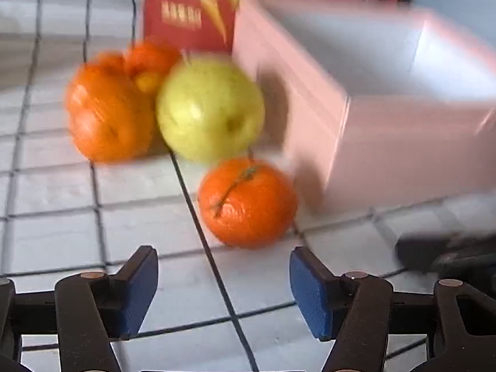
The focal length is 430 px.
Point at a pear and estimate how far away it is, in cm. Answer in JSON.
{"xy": [211, 112], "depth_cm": 22.0}
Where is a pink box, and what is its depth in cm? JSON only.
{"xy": [450, 141], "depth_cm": 21.3}
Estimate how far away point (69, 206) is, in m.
0.21
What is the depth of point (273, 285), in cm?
18.3
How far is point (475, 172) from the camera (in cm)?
23.5
